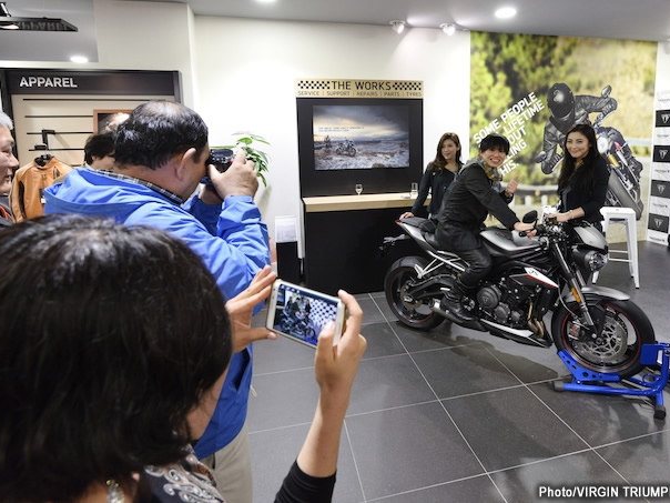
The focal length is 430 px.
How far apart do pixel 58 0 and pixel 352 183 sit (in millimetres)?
3159

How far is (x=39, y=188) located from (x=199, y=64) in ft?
6.99

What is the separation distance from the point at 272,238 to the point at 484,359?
2715mm

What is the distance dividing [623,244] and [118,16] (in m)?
6.53

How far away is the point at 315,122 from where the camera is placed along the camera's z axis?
4.69 m

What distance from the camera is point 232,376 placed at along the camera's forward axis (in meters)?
1.02

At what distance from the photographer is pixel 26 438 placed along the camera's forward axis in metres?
0.35

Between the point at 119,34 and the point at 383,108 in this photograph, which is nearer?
the point at 119,34

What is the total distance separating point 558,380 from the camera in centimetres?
262

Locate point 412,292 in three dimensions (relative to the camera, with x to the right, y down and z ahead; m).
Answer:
(0.61, 0.32, 3.42)

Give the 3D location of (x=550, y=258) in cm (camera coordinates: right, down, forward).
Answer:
(135, 4, 271)

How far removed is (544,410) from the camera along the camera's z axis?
2.39 metres

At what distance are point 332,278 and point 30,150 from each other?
3032mm

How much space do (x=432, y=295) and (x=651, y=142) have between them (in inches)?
191

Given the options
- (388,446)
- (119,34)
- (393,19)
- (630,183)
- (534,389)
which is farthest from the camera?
(630,183)

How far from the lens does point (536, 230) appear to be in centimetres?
266

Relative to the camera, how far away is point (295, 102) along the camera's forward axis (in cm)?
465

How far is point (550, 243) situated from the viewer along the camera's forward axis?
2.62 meters

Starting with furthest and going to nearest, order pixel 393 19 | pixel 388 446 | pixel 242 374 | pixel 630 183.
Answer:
1. pixel 630 183
2. pixel 393 19
3. pixel 388 446
4. pixel 242 374

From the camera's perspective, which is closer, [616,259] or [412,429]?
[412,429]

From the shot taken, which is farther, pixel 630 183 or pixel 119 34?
pixel 630 183

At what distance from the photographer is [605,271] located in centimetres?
472

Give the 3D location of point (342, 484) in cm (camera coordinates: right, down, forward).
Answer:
(3, 103, 190)
